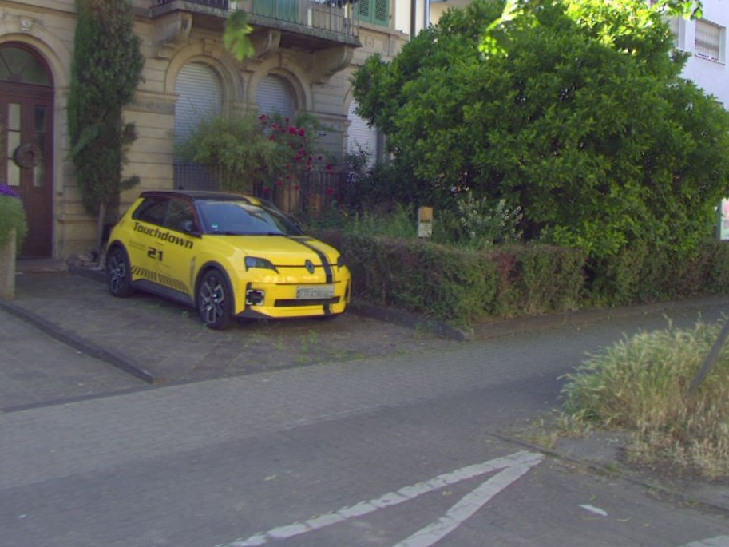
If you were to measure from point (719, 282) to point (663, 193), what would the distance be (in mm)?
2614

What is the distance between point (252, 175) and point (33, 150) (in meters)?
3.70

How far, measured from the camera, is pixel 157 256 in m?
9.88

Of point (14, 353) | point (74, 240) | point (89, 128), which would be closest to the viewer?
point (14, 353)

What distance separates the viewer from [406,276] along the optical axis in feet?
32.7

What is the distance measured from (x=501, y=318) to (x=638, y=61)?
13.3ft

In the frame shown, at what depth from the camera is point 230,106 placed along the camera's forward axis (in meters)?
14.6

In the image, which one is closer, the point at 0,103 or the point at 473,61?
the point at 473,61

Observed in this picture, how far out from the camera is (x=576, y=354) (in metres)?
8.32

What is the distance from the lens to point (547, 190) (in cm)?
1189

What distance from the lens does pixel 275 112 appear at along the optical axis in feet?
45.7

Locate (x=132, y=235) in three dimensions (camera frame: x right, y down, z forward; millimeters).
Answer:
(-3120, -485, 10489)

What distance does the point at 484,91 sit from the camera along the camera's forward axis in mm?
11159

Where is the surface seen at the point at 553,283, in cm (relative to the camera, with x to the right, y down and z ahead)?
(244, 12, 1049)

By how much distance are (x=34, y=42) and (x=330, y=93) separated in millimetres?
5925

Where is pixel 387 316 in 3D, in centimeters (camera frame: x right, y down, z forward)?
(28, 51, 998)

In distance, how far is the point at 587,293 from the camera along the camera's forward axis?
11815 mm

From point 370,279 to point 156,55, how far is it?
235 inches

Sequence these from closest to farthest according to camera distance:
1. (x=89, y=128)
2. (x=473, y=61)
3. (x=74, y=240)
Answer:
(x=473, y=61)
(x=89, y=128)
(x=74, y=240)

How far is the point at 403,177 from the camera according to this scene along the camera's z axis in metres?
14.7

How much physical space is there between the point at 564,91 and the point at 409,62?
101 inches

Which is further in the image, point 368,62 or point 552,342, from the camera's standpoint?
point 368,62

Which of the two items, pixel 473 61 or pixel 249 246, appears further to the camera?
pixel 473 61
